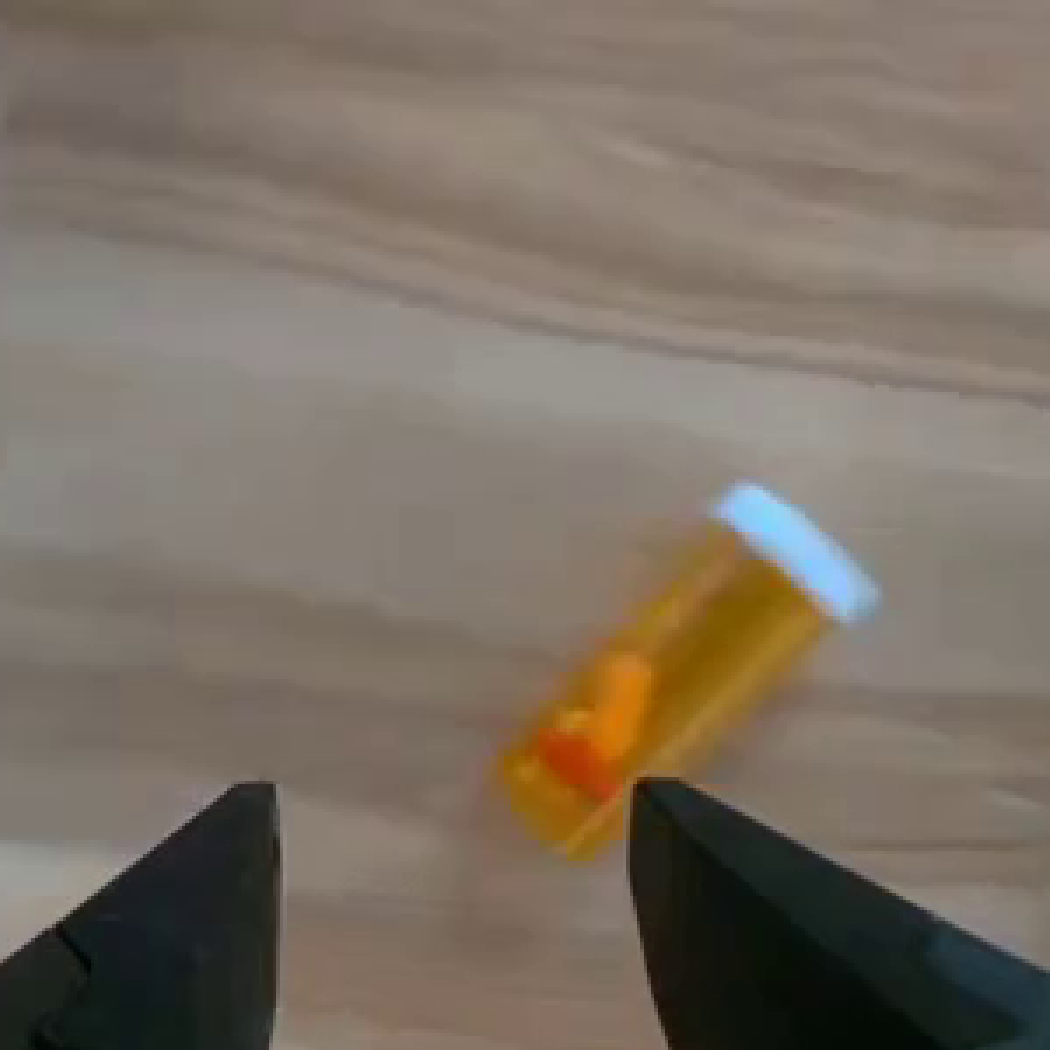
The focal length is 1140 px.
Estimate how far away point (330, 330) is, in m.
0.186
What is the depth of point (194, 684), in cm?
19.7
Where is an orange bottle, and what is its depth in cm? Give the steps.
Position in the image: (677, 673)
Endpoints: (524, 825), (818, 530)
Size in pixels = √((818 - 524)² + (825 - 530)²) = 416 px
Physical size ≈ 7.1 cm
Distance from the camera = focal length · physical size / size in pixels = 1140 · 7.1 / 416 = 19.5 cm
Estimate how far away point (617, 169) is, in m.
0.181
